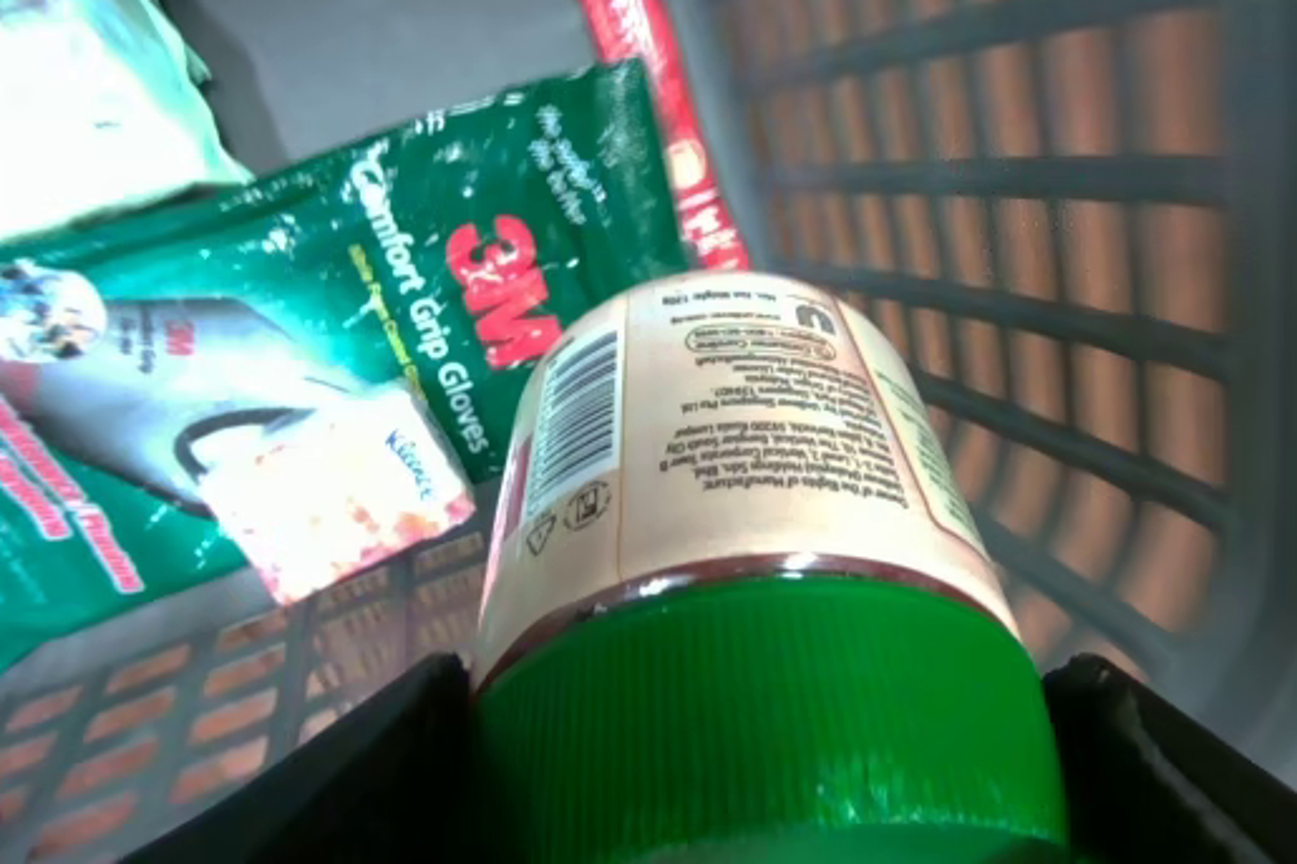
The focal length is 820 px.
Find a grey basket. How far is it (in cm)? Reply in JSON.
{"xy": [1074, 154], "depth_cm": 17.7}
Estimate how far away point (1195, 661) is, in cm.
18.0
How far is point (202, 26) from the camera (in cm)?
25.7
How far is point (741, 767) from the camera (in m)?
0.063
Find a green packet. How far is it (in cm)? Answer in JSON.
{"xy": [406, 260], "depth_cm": 28.1}
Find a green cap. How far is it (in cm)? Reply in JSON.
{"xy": [764, 721], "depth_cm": 6.5}
